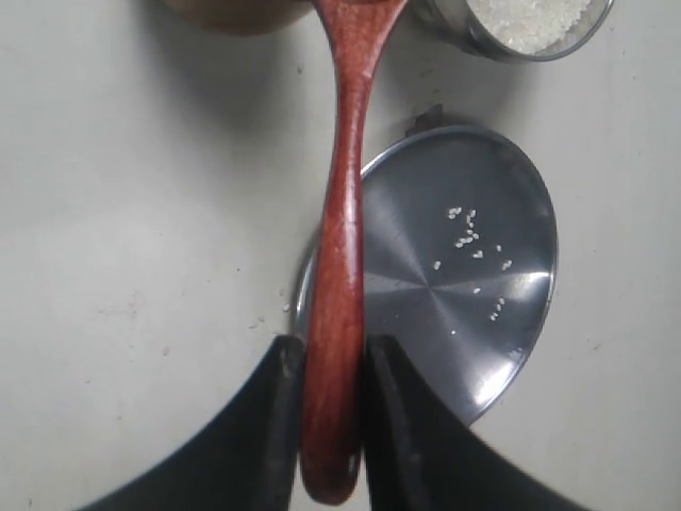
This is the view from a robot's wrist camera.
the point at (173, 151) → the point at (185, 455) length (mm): 181
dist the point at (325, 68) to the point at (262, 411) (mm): 212
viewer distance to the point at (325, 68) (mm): 263
